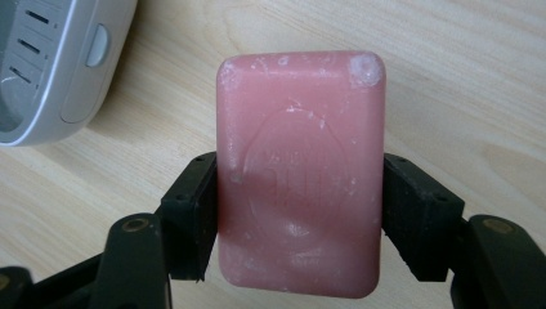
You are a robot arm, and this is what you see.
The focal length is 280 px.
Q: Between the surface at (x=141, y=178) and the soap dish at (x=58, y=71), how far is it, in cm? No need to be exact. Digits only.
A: 8
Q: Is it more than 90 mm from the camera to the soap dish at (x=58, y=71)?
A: Yes.
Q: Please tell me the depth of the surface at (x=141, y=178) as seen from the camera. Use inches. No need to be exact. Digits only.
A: 7
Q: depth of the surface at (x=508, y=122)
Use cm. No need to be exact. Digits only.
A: 14
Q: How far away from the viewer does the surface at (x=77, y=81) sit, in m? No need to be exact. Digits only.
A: 0.13
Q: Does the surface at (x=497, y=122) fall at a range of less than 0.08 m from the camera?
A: No.
